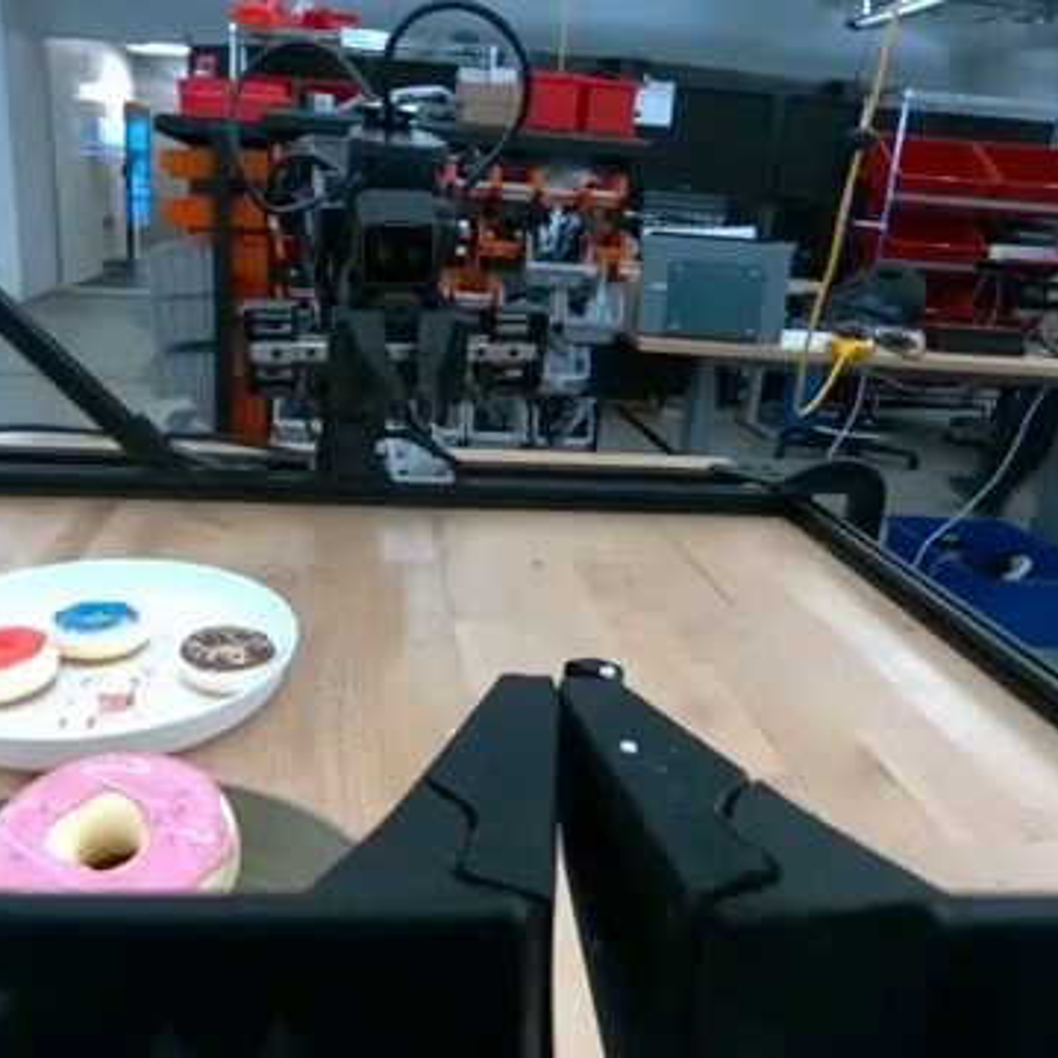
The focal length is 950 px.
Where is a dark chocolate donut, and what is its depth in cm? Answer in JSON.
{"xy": [230, 648], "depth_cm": 47.1}
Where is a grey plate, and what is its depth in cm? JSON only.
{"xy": [295, 841], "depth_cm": 34.2}
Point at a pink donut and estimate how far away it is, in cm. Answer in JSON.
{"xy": [119, 824], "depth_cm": 31.5}
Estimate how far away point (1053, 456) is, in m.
3.081
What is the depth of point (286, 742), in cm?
43.1
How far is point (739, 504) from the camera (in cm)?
80.8
